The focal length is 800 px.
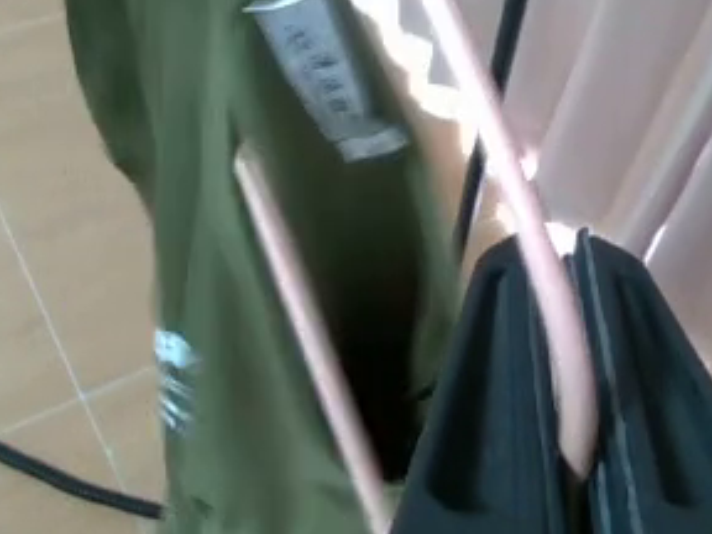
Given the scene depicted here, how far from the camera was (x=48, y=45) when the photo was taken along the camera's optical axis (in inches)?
59.35

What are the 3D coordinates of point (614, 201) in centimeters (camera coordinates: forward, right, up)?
(108.4, 36.1, 9.2)

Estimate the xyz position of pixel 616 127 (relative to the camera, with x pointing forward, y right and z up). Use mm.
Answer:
(995, 335, 180)

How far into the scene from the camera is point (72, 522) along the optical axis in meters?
1.089

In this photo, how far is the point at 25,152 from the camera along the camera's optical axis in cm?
139.3

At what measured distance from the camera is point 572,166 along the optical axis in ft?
3.693

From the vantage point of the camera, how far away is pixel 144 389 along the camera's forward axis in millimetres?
1191

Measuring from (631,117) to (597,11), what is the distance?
13.8 centimetres

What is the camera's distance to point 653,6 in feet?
2.747

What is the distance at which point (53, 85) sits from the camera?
1.459m

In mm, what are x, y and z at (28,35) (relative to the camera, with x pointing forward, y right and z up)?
(1516, -558, 401)

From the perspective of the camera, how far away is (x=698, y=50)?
817 millimetres

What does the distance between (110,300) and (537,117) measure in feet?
2.230

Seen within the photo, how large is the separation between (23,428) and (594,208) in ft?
2.767

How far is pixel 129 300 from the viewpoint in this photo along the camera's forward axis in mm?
1249

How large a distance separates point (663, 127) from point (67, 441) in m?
0.879
